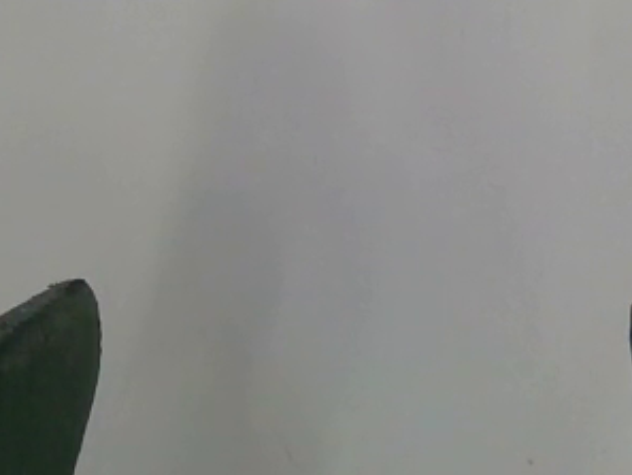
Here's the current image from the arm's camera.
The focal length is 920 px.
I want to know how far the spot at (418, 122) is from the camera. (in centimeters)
approximately 27.9cm
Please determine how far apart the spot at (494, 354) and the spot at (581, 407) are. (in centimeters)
approximately 2.6cm
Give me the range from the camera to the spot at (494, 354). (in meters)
approximately 0.241m
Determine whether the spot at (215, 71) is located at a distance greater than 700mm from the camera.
no
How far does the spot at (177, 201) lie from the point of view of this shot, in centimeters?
approximately 27.1cm
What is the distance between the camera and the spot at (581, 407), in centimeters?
approximately 23.2cm
